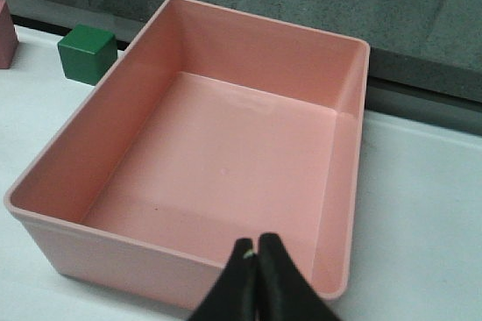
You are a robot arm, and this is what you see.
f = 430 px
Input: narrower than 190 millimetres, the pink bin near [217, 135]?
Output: no
